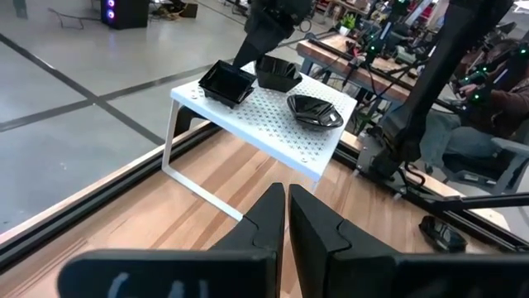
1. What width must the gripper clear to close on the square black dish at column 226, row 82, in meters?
Approx. 0.067m
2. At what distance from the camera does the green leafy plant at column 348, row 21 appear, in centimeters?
Approx. 211.9cm
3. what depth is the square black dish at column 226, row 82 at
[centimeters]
Approx. 39.1cm
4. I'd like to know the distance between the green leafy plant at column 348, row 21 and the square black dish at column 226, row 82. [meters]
Approx. 2.089m
